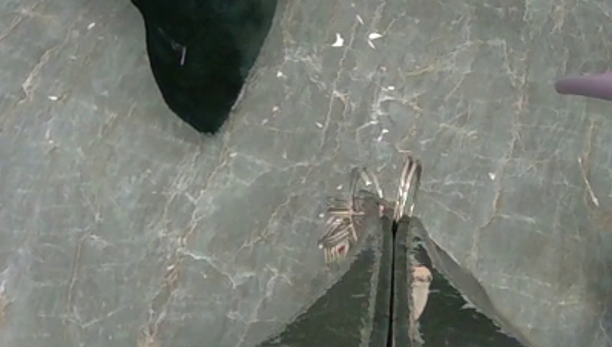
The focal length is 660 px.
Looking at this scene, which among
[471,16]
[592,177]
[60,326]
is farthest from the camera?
[471,16]

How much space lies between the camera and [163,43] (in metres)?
0.407

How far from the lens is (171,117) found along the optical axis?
45.6 cm

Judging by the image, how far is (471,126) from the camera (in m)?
0.417

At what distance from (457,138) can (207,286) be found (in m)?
0.178

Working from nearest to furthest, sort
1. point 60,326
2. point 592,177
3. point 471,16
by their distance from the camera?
point 592,177 < point 60,326 < point 471,16

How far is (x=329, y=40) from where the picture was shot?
0.457 meters

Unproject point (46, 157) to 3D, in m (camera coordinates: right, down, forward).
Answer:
(-0.167, -0.011, 0.461)

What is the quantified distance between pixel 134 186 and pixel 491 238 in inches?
8.97

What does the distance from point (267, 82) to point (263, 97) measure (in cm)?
1.2

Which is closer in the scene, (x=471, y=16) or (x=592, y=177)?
(x=592, y=177)

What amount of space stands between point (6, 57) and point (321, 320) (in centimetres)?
46.4

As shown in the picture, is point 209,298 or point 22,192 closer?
point 209,298

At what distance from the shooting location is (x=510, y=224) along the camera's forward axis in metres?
0.391

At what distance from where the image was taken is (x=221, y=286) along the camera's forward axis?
41.0cm

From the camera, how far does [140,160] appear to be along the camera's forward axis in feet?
1.472

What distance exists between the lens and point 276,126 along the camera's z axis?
0.440 metres

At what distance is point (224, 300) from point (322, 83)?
0.152m

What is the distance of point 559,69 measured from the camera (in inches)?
16.53

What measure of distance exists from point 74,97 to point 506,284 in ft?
1.024

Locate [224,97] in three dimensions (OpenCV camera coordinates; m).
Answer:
(-0.048, -0.047, 0.419)

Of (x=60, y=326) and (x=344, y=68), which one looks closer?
(x=60, y=326)

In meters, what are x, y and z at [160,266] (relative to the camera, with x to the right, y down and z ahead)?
(-0.086, 0.056, 0.421)
